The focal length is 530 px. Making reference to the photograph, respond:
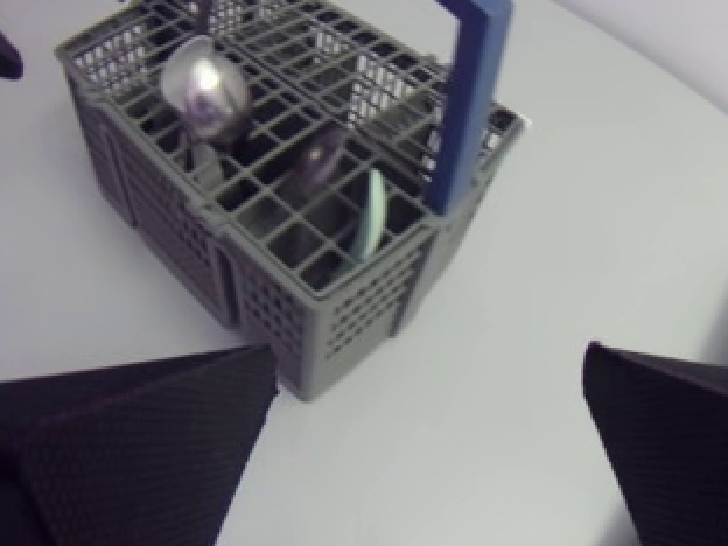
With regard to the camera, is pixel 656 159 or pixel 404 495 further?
pixel 656 159

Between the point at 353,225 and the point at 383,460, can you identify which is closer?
the point at 353,225

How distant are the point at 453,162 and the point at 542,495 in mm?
194

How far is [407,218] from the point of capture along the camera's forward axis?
21.2 centimetres

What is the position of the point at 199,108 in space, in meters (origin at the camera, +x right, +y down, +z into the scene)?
(-0.065, -0.061, 0.190)

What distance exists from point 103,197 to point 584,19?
0.600m

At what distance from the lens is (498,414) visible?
291 millimetres

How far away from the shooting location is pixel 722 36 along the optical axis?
476 mm

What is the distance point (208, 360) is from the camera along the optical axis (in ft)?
0.276

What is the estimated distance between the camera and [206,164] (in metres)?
0.209

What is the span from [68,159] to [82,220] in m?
0.063

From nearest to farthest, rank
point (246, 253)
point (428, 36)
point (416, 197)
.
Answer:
1. point (246, 253)
2. point (416, 197)
3. point (428, 36)

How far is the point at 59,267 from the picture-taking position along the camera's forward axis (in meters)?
0.303

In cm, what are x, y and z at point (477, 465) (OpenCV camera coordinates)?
(5.9, 10.6, 27.3)

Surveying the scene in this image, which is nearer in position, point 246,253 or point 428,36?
point 246,253

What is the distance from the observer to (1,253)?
0.984 feet

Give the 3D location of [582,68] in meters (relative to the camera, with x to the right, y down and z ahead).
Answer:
(0.231, -0.218, 0.503)

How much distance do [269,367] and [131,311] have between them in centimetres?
22.5

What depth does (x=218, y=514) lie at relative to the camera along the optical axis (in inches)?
3.32

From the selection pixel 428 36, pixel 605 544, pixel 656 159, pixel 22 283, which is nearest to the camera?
pixel 605 544

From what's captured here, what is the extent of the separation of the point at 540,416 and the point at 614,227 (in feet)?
0.581

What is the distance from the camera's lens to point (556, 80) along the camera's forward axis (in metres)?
0.482

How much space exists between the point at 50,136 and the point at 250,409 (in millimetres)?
370
